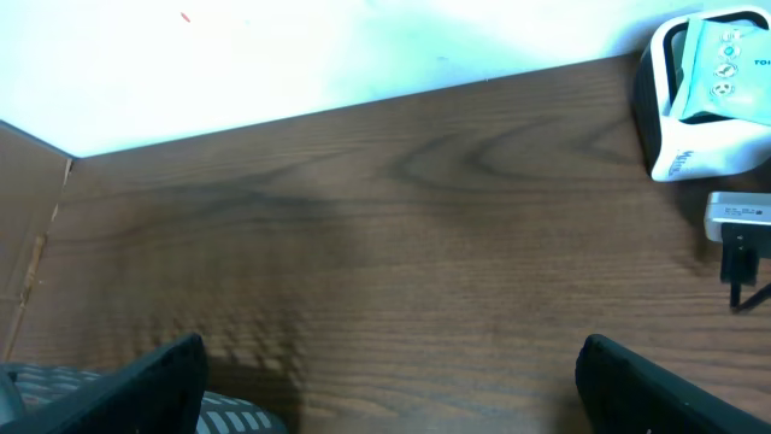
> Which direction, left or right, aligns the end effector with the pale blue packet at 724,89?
right
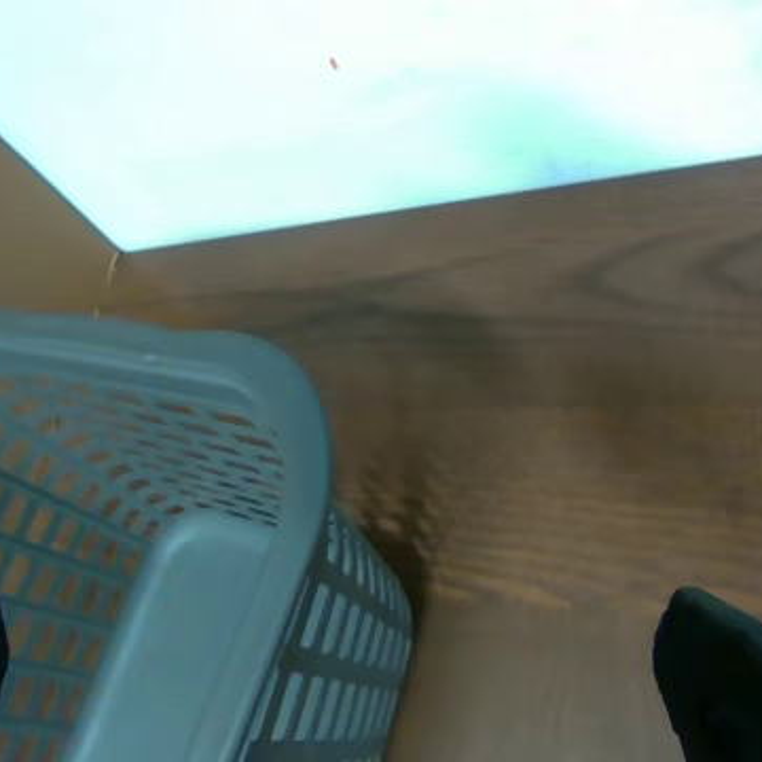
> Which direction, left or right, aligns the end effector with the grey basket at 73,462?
left
